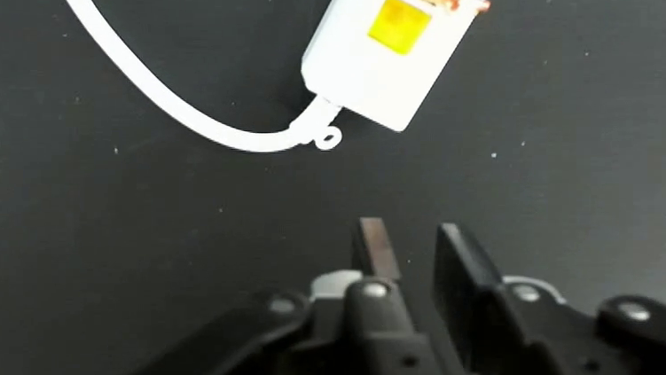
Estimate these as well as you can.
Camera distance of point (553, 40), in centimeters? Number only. 31.6
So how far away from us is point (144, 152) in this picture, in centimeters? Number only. 32.5
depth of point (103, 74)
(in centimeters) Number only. 30.4
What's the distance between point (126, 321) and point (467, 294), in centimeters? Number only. 27.8
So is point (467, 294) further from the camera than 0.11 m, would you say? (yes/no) Yes.
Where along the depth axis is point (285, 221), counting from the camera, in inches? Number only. 13.8
